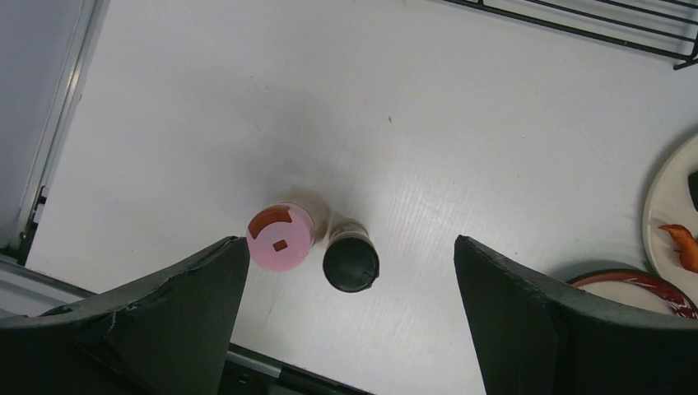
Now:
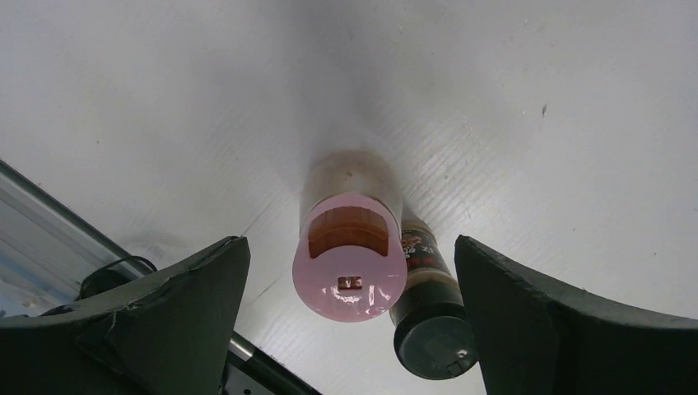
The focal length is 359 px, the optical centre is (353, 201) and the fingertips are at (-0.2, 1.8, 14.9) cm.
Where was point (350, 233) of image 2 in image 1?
[269, 217]
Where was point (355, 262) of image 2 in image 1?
[277, 232]
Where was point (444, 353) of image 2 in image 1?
[354, 269]
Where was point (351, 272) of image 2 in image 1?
[278, 239]
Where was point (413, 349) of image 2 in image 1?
[336, 273]
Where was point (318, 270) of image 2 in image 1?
[260, 245]
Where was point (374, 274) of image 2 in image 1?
[290, 235]
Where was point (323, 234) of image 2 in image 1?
[256, 223]
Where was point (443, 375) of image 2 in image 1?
[361, 284]
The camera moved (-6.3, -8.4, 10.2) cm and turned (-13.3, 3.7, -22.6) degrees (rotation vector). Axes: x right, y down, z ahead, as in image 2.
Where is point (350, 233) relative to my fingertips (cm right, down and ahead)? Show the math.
Match in image 1: (269, 217)
Lens distortion: small
With the camera's turn undone = (269, 217) rotated by (13.3, -3.7, 22.6) degrees = (259, 94)
Shift in y = 94 − 233 = -139 px
Pixels from centre = 94 − 201 = -107 px
Depth = (focal length × move down − pixels from centre × move ahead) / shift = (359 × (-8.4) − (-107) × 10.2) / (-139) = (-3015.6 − (-1091.4)) / (-139) = -1924.2 / (-139) = 13.8 cm
Right of the camera = (x − centre x) × depth / focal length = (350 − 353) × 13.8 / 359 = -0.1 cm
Down from the camera = (y − centre y) × depth / focal length = (233 − 201) × 13.8 / 359 = 1.2 cm
From the fingertips = (right, down, depth) − fingertips = (-0.1, 1.2, 13.8) − (-0.2, 1.8, 14.9) = (0.1, -0.6, -1.1) cm
Between the fingers? maybe
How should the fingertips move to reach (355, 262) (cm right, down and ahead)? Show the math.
Match in image 1: (277, 232)
Lens distortion: small
With the camera's turn undone = (277, 232) rotated by (13.3, -3.7, 22.6) degrees = (262, 113)
Shift in y = 113 − 262 = -149 px
Pixels from centre = 113 − 201 = -88 px
Depth = (focal length × move down − pixels from centre × move ahead) / shift = (359 × (-8.4) − (-88) × 10.2) / (-149) = (-3015.6 − (-897.6)) / (-149) = -2118 / (-149) = 14.2 cm
Right of the camera = (x − centre x) × depth / focal length = (355 − 353) × 14.2 / 359 = 0.1 cm
Down from the camera = (y − centre y) × depth / focal length = (262 − 201) × 14.2 / 359 = 2.4 cm
From the fingertips = (right, down, depth) − fingertips = (0.1, 2.4, 14.2) − (-0.2, 1.8, 14.9) = (0.3, 0.6, -0.7) cm
Between the fingers? yes
